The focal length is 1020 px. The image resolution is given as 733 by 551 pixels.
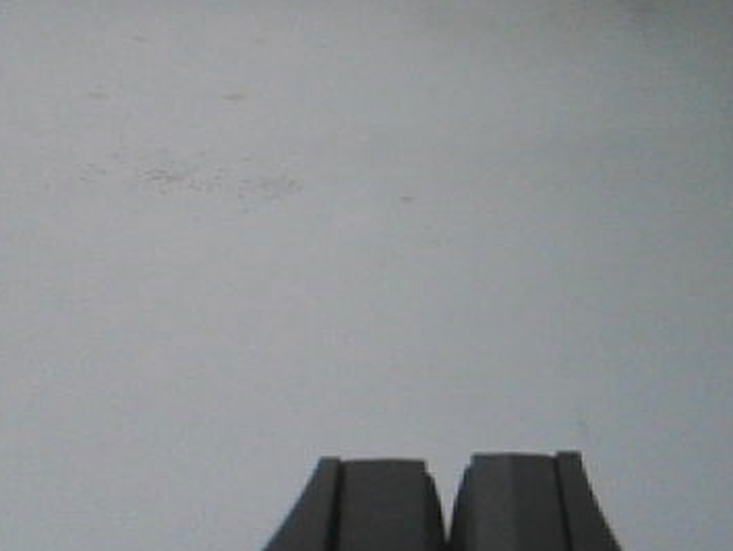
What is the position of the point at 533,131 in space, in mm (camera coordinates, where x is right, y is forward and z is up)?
(400, 2427, 346)

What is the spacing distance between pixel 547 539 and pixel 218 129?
240.0 centimetres

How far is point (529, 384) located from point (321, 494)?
1455 mm

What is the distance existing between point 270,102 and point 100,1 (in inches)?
42.53

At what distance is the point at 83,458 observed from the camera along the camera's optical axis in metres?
1.474

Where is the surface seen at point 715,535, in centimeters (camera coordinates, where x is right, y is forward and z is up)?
(44.9, 129.4, -33.5)

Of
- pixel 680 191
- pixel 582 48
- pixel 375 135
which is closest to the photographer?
pixel 680 191

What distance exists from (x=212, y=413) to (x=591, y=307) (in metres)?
0.674

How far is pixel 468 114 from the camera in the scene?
2.525 meters

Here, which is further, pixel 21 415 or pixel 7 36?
pixel 7 36

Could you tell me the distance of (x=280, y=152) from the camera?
2360mm

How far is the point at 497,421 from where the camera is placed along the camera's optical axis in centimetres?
150.7

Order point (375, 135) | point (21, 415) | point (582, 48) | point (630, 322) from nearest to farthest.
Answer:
1. point (21, 415)
2. point (630, 322)
3. point (375, 135)
4. point (582, 48)

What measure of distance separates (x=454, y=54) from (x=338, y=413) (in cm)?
163.9

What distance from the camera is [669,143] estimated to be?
2351mm

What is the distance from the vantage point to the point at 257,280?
73.79 inches

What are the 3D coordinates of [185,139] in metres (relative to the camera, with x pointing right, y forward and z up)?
(-0.421, 2.430, 0.317)

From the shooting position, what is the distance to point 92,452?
4.864ft

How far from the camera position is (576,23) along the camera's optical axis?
314.9cm

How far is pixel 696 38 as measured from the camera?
9.817ft

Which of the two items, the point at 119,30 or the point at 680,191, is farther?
the point at 119,30

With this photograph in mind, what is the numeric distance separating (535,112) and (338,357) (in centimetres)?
112.7
